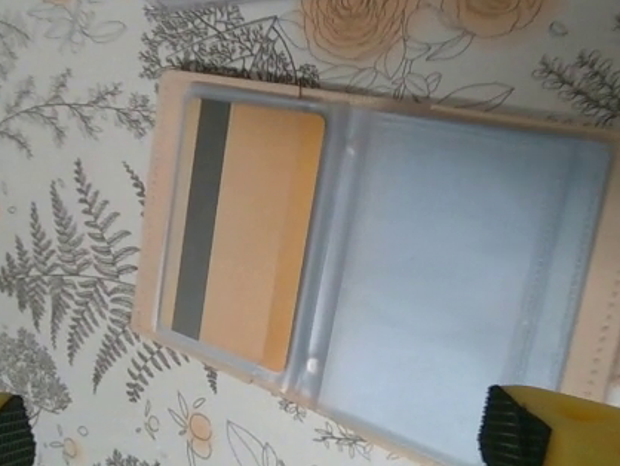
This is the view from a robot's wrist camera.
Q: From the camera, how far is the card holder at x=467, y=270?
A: From where the picture was taken, the card holder at x=467, y=270 is about 166 millimetres away.
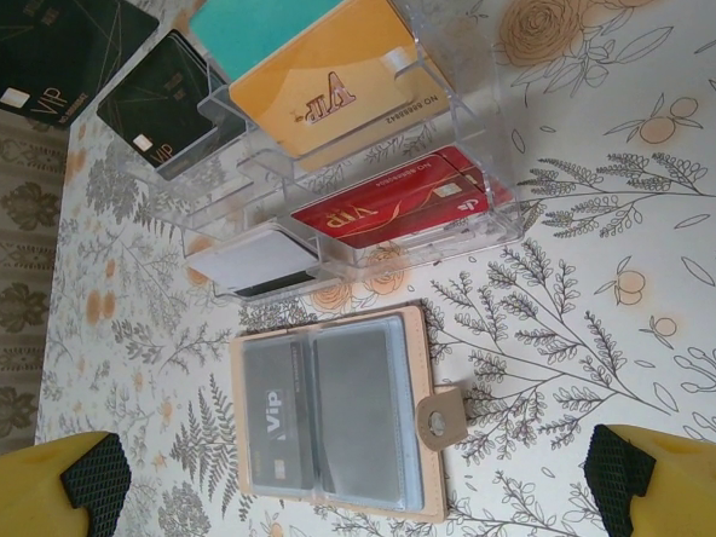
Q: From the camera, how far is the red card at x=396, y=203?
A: From where the picture was taken, the red card at x=396, y=203 is about 220 millimetres away.
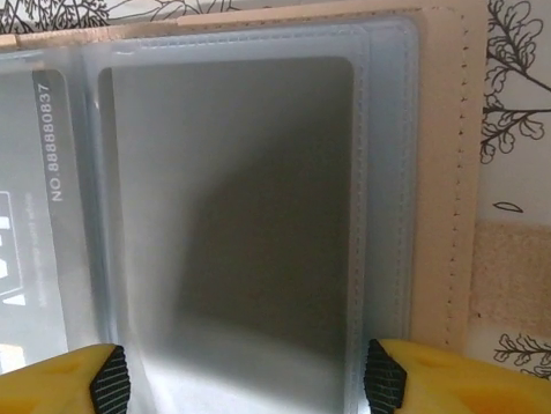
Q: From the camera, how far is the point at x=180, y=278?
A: From where the picture was taken, the point at x=180, y=278 is about 100 millimetres away.
